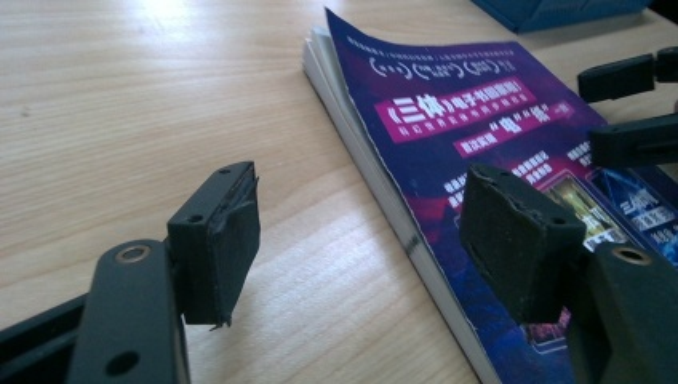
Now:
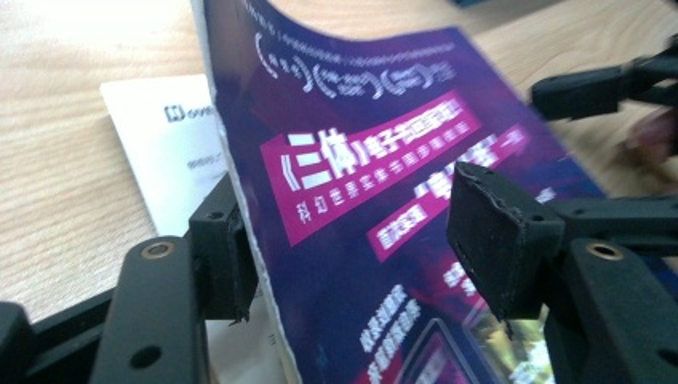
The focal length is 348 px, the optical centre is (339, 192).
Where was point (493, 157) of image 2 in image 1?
[547, 117]
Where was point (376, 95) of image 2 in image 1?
[460, 75]
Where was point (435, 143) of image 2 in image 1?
[504, 102]
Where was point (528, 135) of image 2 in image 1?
[575, 108]
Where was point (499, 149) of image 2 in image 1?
[552, 113]
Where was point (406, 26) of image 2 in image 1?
[477, 42]
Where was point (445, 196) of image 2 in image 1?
[513, 130]
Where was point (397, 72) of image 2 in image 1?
[474, 62]
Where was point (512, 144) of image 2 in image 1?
[562, 111]
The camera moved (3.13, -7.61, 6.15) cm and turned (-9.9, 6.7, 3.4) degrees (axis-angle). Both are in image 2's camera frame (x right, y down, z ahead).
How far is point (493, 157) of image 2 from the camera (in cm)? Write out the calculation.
Same point in image 1: (547, 117)
Lens distortion: small
With the camera's turn undone = (547, 117) rotated by (9.9, -6.7, -3.4) degrees = (498, 46)
Parallax in y = 46 - 157 = -111 px
Pixels from centre = 46 - 192 = -146 px
Depth = (focal length * move down - pixels from centre * move ahead) / parallax = (348 * (-7.61) - (-146) * 6.15) / (-111) = (-2648.28 - (-897.9)) / (-111) = -1750.38 / (-111) = 15.8 cm
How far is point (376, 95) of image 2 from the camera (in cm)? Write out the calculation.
Same point in image 1: (460, 75)
Lens distortion: small
With the camera's turn undone = (460, 75) rotated by (9.9, -6.7, -3.4) degrees = (414, 2)
Parallax in y = 2 - 95 = -93 px
Pixels from centre = 2 - 192 = -190 px
Depth = (focal length * move down - pixels from centre * move ahead) / parallax = (348 * (-7.61) - (-190) * 6.15) / (-93) = (-2648.28 - (-1168.5)) / (-93) = -1479.78 / (-93) = 15.9 cm
